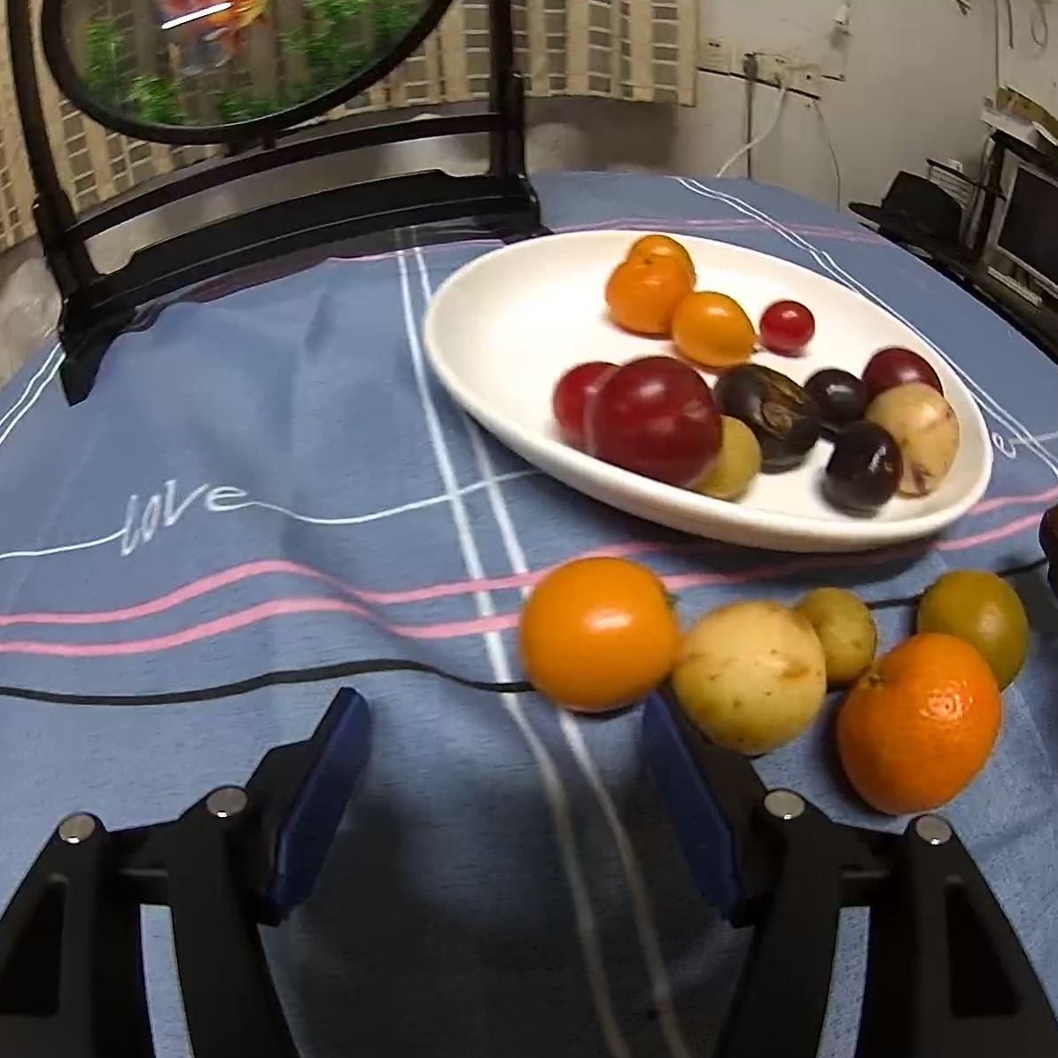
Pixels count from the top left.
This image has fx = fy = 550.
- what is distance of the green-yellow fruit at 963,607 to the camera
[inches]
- I'd estimate 4.4 in.
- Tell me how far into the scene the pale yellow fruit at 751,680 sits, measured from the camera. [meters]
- The depth is 0.106 m.
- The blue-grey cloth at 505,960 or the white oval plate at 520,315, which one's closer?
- The blue-grey cloth sits closer.
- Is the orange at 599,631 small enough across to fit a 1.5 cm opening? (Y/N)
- N
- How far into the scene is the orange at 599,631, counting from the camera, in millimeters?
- Estimated at 114 mm.
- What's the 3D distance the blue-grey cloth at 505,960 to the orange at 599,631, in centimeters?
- ~7.7 cm
